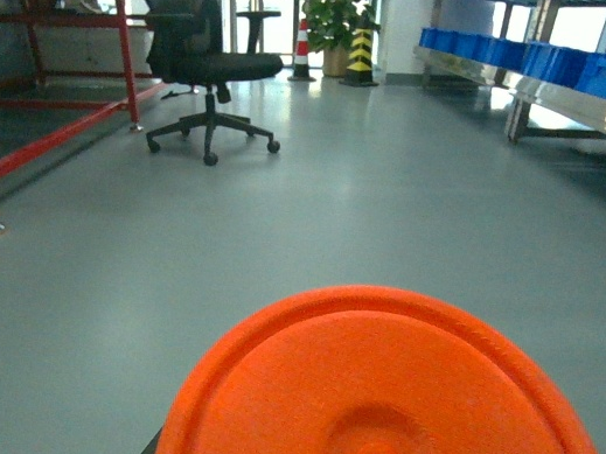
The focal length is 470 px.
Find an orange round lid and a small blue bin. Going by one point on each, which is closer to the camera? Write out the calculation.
Orange round lid: pixel (359, 418), depth ≈ 7.2 cm
Small blue bin: pixel (556, 64), depth ≈ 202.0 cm
Depths: 7.2 < 202.0
Closer to the camera: orange round lid
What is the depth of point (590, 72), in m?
1.795
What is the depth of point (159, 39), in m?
2.045
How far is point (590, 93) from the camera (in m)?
1.790
